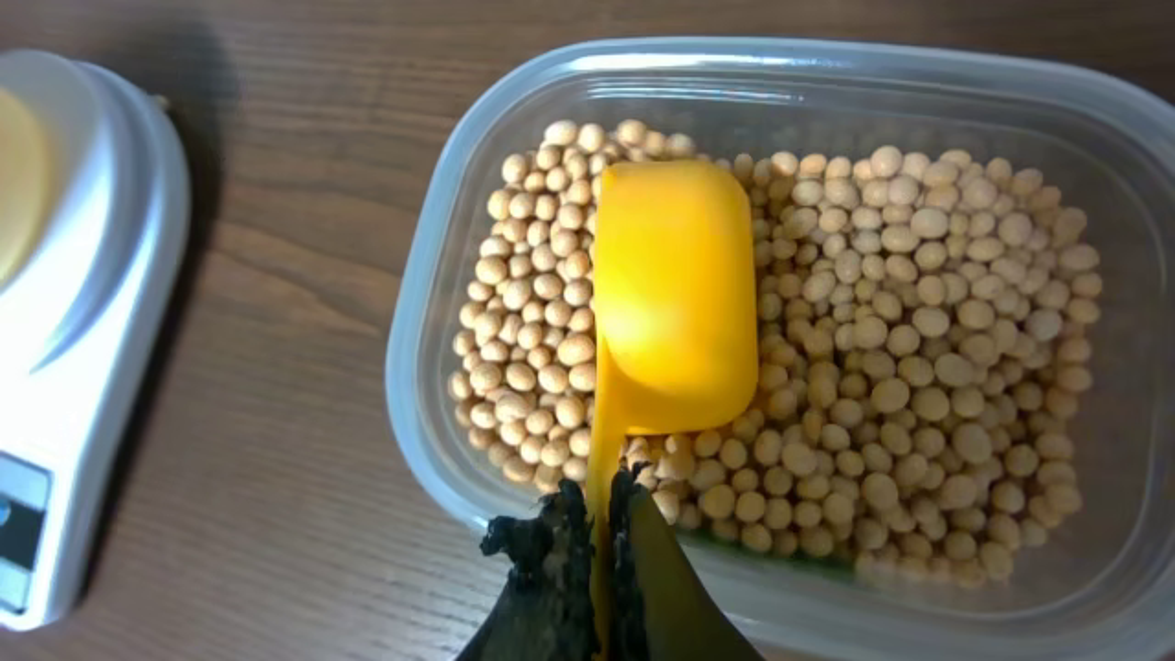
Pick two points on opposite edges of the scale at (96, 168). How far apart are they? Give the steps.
Physical size: about 18.5 cm
Edges: (94, 67), (94, 531)
Size in pixels = 531 - 67 = 464 px
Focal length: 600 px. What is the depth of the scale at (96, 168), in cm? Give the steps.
Depth = focal length * physical size / size in pixels = 600 * 18.5 / 464 = 23.9 cm
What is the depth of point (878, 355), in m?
0.131
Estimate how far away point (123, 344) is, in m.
0.227
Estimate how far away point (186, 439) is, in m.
0.235
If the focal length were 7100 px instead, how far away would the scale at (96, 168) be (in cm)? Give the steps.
Depth = focal length * physical size / size in pixels = 7100 * 18.5 / 464 = 283.1 cm
